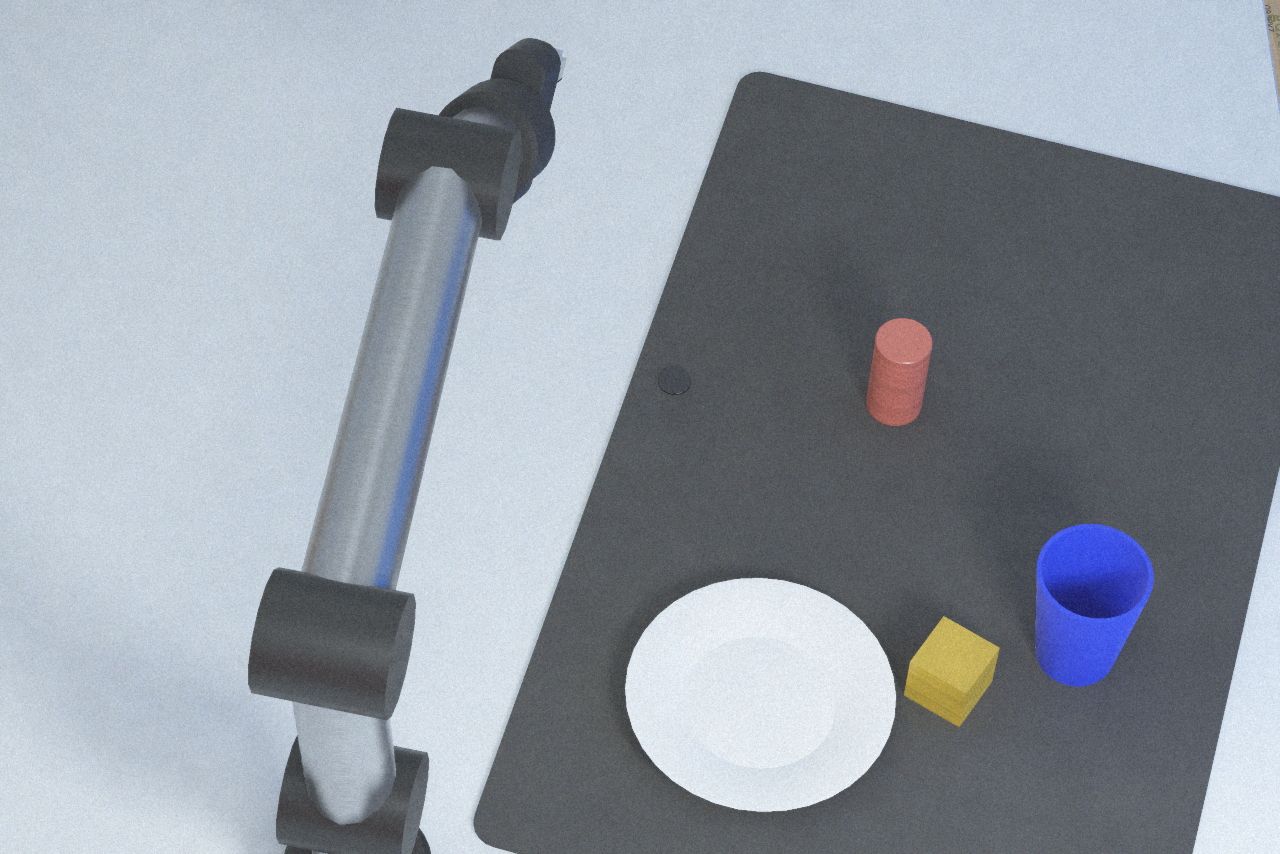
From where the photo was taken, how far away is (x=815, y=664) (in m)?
2.309

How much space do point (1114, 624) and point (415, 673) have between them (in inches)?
17.63

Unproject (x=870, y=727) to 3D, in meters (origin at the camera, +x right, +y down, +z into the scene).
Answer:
(0.147, 0.191, 2.273)

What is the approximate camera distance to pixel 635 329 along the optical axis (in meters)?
2.467

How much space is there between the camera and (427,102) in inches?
101.46

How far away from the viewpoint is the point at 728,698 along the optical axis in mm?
2292

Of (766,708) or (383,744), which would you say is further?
(766,708)

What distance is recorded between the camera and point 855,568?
2.358 m

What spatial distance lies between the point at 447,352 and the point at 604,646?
313mm

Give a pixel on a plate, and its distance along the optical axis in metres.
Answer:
(760, 694), 2.295 metres

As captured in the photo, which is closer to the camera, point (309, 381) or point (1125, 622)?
point (1125, 622)

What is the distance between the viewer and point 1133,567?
227.1cm

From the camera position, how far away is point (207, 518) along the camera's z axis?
7.761 ft

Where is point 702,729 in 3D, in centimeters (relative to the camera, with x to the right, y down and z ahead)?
(4.0, 19.3, 227.9)

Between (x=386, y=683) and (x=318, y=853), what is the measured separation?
272 mm

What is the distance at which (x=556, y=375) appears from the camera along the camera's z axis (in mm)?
2442

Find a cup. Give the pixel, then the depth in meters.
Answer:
[1088,601], 2.321 meters

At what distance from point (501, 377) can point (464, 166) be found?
1.019 ft

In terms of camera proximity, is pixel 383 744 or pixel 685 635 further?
pixel 685 635
